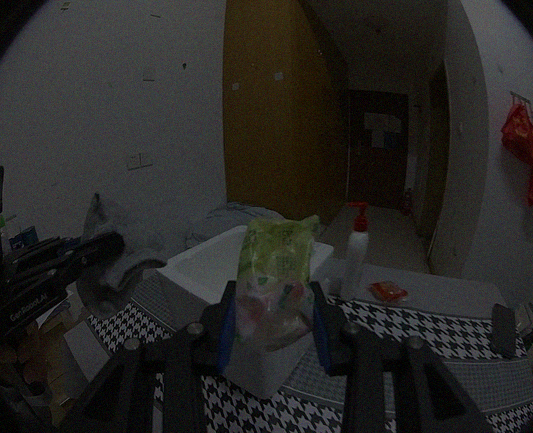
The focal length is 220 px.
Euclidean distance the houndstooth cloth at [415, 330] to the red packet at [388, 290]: 10.8 cm
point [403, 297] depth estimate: 36.5 cm
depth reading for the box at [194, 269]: 29.0 cm
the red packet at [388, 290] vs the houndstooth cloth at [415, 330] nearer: The houndstooth cloth
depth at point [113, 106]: 82.9 cm
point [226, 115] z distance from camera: 157.1 cm
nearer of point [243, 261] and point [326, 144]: Point [243, 261]
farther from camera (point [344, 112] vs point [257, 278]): Point [344, 112]
